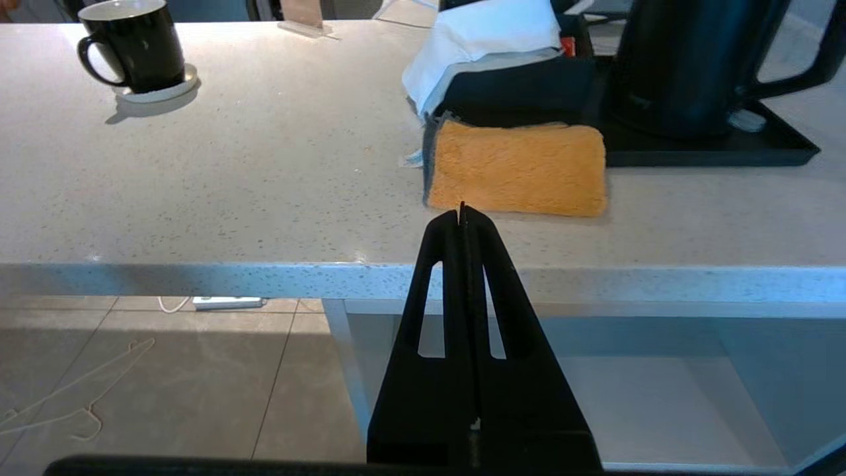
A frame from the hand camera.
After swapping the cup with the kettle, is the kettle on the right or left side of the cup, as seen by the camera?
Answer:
left
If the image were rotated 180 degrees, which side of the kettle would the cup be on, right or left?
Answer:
right
